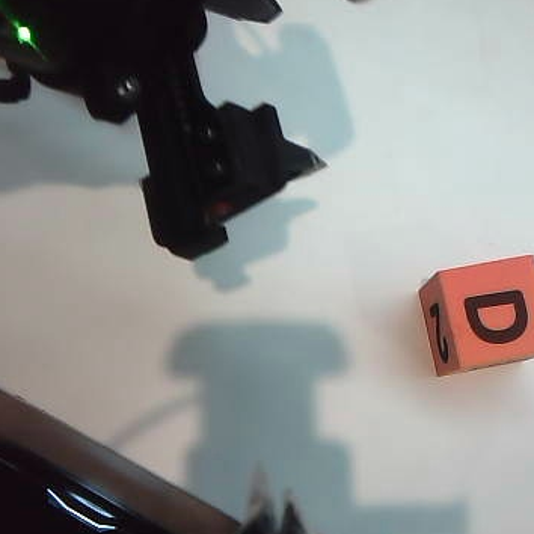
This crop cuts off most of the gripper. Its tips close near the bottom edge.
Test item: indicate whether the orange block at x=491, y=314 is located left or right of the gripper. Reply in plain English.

To center on the orange block at x=491, y=314, the arm must translate right.

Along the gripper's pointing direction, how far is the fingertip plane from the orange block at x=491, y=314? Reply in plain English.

For the fingertips to be even with the orange block at x=491, y=314, the arm must advance 8 inches.

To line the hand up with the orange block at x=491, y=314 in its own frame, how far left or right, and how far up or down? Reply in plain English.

To line the gripper up with the orange block at x=491, y=314 in its own frame, it should move 3 inches right and 5 inches down.

